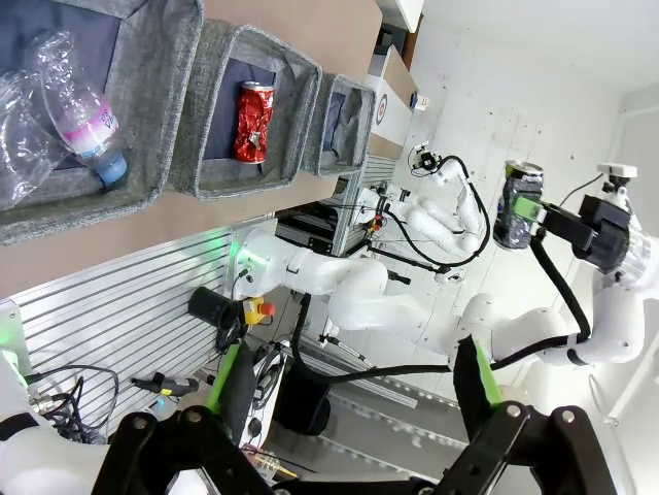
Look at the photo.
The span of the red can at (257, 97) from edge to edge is 4.5 centimetres.
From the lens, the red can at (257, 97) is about 51.9 centimetres away.
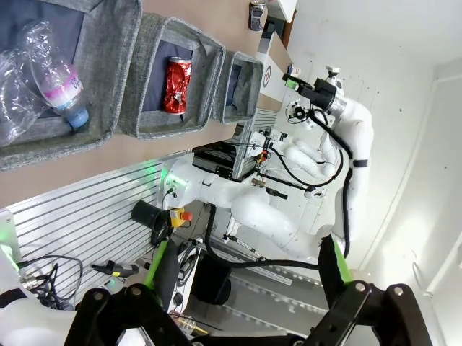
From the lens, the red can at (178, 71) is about 52.4 centimetres away.
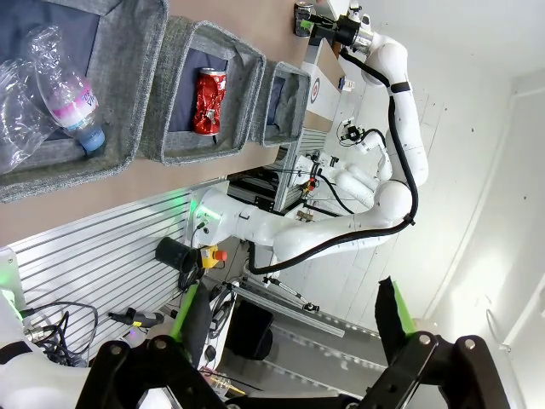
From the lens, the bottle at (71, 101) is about 26.1 centimetres away.
